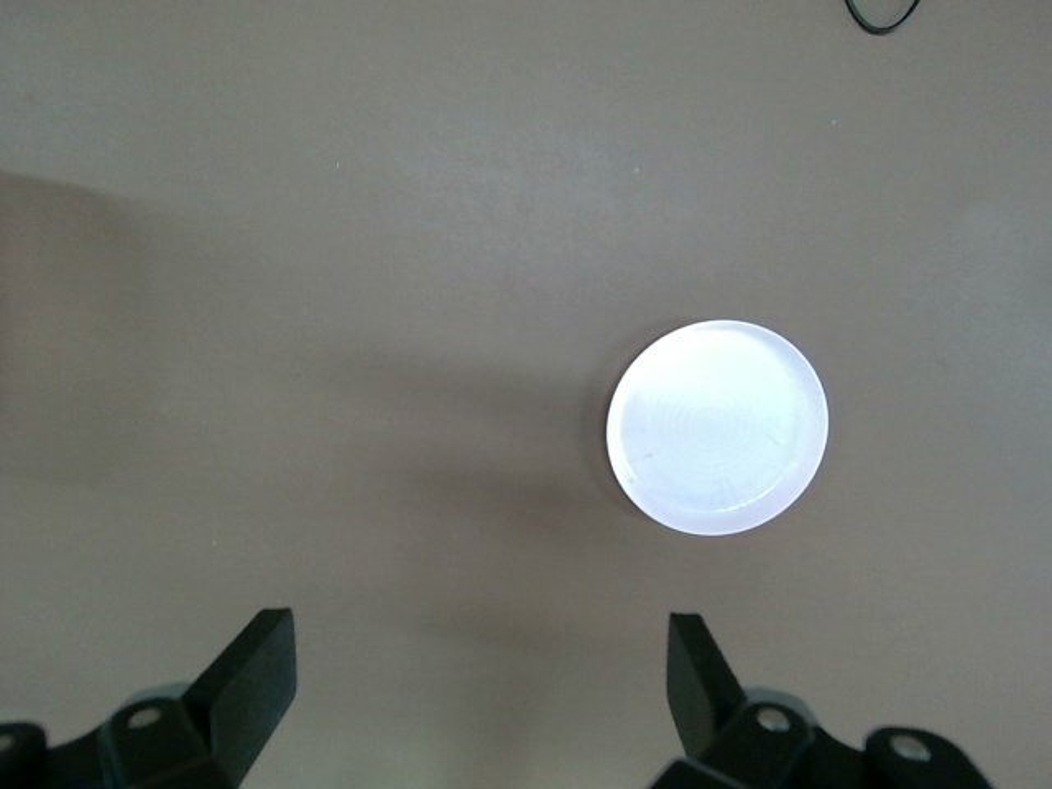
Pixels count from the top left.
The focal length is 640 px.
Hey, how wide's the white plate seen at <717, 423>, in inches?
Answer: The white plate seen at <717, 423> measures 7.4 inches across.
